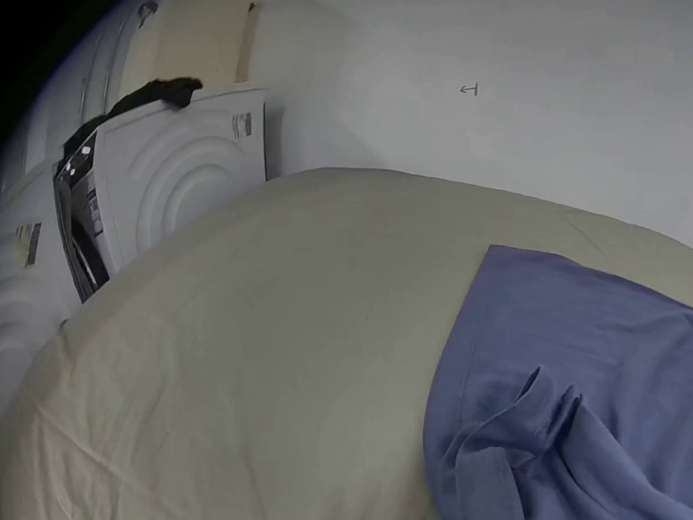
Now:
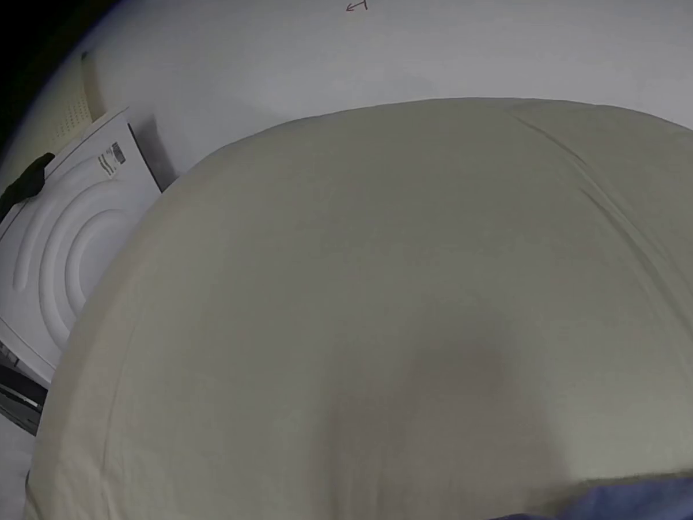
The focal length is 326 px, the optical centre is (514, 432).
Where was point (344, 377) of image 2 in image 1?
[414, 319]
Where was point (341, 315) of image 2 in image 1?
[421, 291]
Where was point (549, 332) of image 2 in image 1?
[558, 333]
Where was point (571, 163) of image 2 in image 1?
[599, 256]
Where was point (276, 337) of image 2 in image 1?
[369, 288]
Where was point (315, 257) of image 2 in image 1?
[407, 258]
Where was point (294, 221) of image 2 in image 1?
[393, 234]
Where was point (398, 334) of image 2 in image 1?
[458, 309]
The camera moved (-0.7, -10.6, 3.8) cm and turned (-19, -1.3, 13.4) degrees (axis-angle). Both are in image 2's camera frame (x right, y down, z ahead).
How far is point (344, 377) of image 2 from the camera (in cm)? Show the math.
Same point in image 1: (414, 319)
Lens distortion: too large to triangulate
Estimated depth ≈ 15.3 cm
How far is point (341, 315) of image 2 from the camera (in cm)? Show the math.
Same point in image 1: (421, 291)
Lens distortion: too large to triangulate
Estimated depth ≈ 16.6 cm
